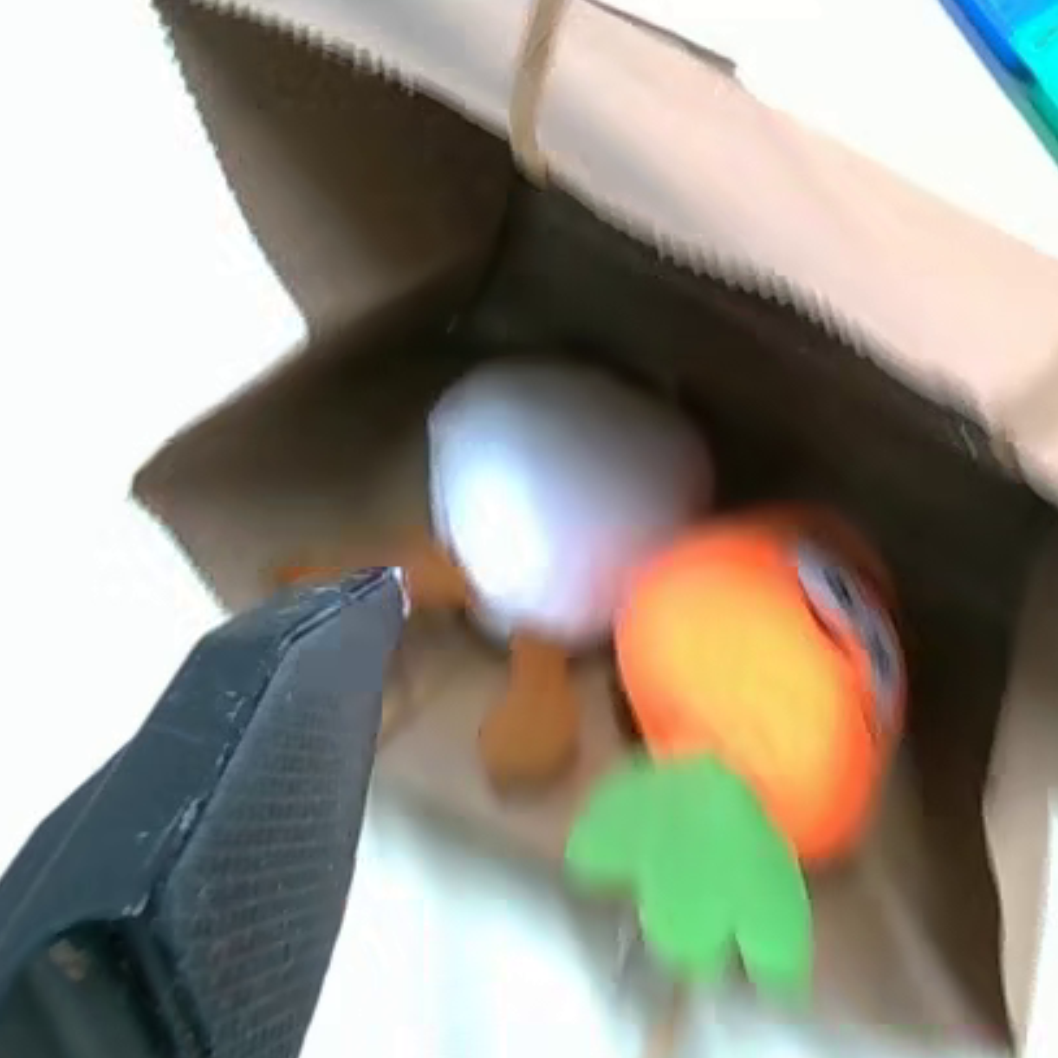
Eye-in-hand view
How much jaw opening does the green leaves require? Approximately 28 mm
Let me know the length of the green leaves. Approximately 47 mm
Compute the depth of the green leaves in camera coordinates. Approximately 170 mm
